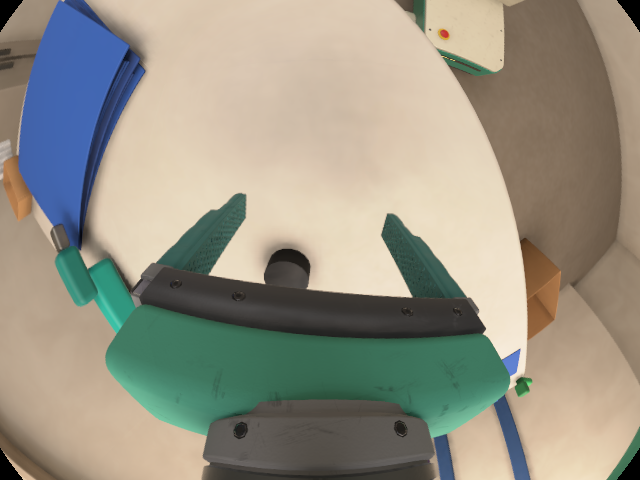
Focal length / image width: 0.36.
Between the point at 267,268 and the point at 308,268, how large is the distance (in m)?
0.054

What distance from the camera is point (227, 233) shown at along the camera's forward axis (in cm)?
15.5

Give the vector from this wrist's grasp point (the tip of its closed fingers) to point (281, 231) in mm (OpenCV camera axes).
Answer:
(-46, 12, 84)

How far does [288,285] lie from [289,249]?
0.047m

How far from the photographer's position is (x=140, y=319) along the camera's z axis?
0.166ft

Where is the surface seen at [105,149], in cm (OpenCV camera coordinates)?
(-33.8, -14.3, 22.9)

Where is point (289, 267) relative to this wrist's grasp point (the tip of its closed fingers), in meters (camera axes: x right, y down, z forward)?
(-0.034, 0.057, 0.073)

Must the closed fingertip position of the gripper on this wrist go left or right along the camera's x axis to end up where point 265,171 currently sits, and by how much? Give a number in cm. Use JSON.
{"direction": "left", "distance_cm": 5.9}

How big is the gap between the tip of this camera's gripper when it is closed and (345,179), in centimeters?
7.4

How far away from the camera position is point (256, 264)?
1.049 ft

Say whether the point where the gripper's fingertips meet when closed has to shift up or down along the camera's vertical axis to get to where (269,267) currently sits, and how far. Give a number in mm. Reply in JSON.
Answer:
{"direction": "down", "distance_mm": 57}

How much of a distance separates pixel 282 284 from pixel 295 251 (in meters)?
0.047

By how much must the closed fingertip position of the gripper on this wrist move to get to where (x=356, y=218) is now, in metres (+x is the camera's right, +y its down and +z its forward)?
(0.048, -0.003, 0.071)

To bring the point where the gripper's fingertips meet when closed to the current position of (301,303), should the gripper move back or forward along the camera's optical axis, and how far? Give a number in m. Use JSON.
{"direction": "back", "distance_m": 0.134}

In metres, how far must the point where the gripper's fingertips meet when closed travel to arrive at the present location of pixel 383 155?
0.107

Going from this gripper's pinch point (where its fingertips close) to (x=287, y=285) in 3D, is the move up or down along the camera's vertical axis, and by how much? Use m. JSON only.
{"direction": "down", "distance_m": 0.082}

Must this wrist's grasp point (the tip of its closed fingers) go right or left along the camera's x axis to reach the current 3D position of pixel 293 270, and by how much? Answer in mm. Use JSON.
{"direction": "left", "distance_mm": 29}

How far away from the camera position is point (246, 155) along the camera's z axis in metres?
0.243

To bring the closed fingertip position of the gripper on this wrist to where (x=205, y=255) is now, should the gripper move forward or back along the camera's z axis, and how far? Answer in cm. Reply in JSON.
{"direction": "back", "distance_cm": 8.7}

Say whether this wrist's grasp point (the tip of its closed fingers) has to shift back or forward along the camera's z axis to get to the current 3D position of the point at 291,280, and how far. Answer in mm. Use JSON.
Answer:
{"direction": "forward", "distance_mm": 80}
